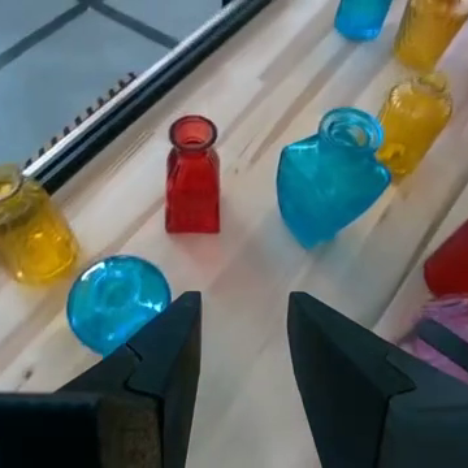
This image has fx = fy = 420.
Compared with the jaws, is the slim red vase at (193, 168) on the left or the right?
Left.
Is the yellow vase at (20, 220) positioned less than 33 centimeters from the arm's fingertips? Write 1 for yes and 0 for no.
1
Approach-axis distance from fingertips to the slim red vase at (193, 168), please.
~0.238 meters.
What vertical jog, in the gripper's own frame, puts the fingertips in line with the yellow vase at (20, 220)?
0.037 meters down.
